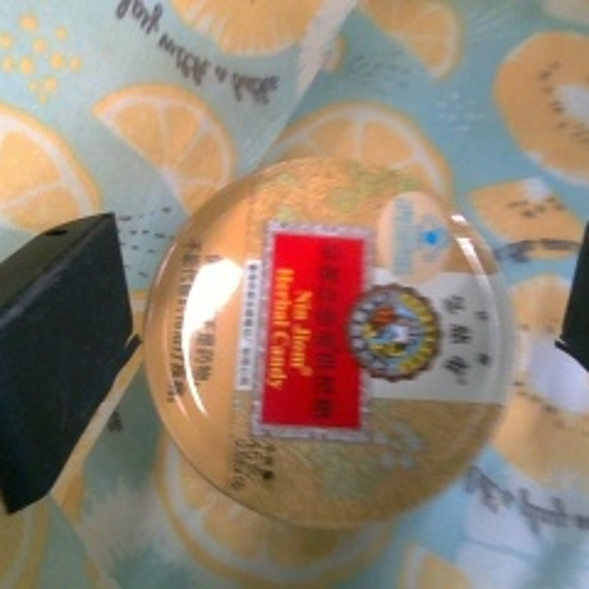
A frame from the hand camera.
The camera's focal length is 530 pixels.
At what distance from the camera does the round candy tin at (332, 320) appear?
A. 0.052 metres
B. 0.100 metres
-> B
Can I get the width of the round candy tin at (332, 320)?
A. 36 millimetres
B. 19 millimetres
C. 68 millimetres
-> C
